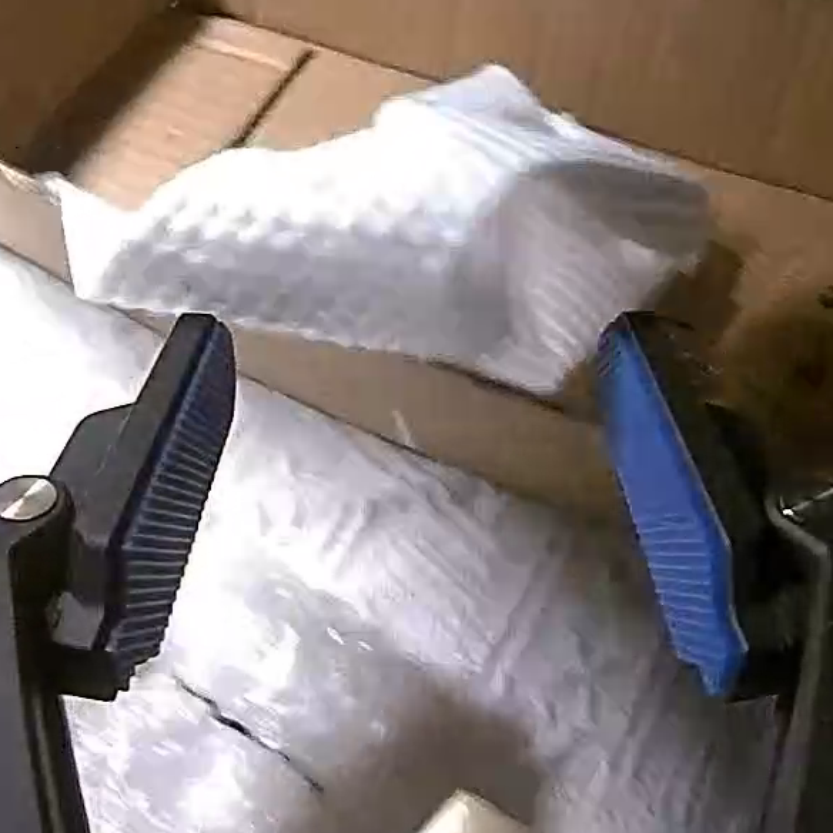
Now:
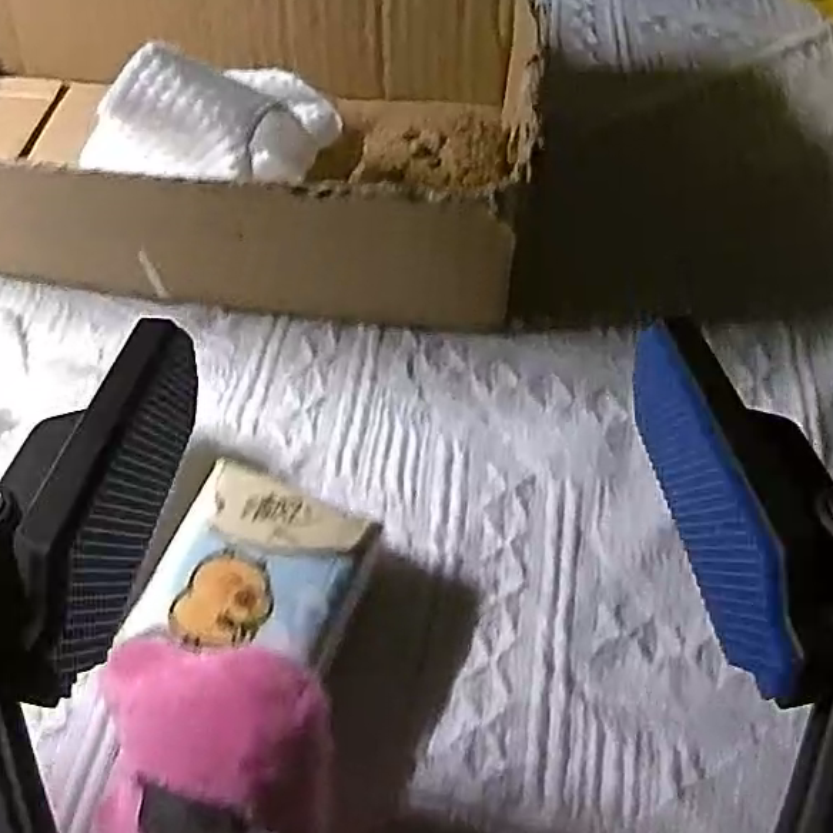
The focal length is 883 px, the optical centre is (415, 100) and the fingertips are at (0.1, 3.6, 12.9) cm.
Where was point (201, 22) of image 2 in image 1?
[530, 14]
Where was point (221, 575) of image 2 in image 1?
out of view
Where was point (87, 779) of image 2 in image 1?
out of view
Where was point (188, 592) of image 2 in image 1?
out of view
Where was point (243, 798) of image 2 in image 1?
out of view
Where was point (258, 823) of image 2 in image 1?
out of view
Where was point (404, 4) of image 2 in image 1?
out of view
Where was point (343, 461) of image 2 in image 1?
[622, 763]
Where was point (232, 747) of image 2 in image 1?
out of view
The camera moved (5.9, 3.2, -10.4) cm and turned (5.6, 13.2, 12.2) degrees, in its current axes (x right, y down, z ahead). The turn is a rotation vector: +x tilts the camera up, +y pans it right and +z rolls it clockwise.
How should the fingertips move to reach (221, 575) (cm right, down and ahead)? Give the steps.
Same point in image 1: out of view, so can't triangulate
Depth ~ 17.8 cm
Right of the camera ~ -4.4 cm
Down from the camera ~ 10.9 cm
From the fingertips = (right, down, depth) - fingertips = (-4.4, 10.9, 17.8) - (0.1, 3.6, 12.9) = (-4.5, 7.3, 4.9) cm
Between the fingers? no
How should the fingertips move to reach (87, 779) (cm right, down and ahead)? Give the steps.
Same point in image 1: out of view, so can't triangulate
Depth ~ 15.3 cm
Right of the camera ~ -7.8 cm
Down from the camera ~ 16.3 cm
From the fingertips = (right, down, depth) - fingertips = (-7.8, 16.3, 15.3) - (0.1, 3.6, 12.9) = (-7.9, 12.7, 2.4) cm
Between the fingers? no
